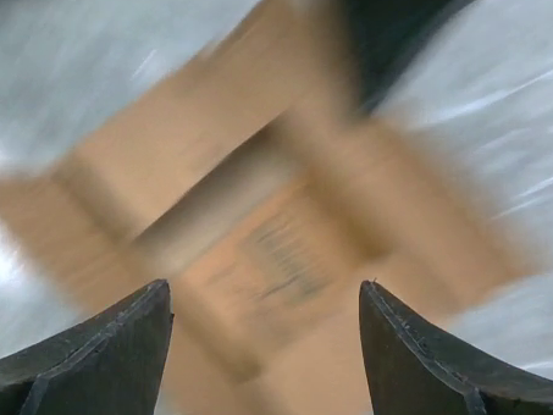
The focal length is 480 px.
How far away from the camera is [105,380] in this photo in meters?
0.094

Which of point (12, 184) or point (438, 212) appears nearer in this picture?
point (12, 184)

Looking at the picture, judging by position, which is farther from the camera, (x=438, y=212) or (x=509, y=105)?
(x=509, y=105)

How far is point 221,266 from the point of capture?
0.265 m

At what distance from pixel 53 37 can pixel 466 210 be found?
1.106 ft

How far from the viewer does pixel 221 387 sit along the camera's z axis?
0.233m

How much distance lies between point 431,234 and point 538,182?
278 mm

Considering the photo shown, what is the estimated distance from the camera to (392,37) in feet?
0.762

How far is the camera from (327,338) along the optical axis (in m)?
0.250

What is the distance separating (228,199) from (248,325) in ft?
0.233

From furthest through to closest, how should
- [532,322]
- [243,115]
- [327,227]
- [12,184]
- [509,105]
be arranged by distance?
[509,105]
[532,322]
[327,227]
[243,115]
[12,184]

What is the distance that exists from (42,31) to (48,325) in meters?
0.229

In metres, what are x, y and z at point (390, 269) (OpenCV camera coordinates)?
(0.063, 0.034, 0.265)

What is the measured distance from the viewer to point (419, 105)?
17.90 inches

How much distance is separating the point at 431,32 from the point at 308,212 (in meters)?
0.115

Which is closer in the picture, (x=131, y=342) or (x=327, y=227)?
(x=131, y=342)

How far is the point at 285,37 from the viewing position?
263mm

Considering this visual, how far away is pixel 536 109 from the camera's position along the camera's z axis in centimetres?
48.7

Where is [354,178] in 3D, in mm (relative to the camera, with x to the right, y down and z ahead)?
(43, -15, 263)

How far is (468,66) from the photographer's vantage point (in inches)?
18.76

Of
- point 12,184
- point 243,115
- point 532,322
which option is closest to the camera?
point 12,184

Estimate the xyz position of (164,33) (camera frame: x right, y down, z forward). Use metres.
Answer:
(-0.094, -0.145, 0.409)

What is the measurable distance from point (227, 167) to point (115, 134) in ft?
0.210
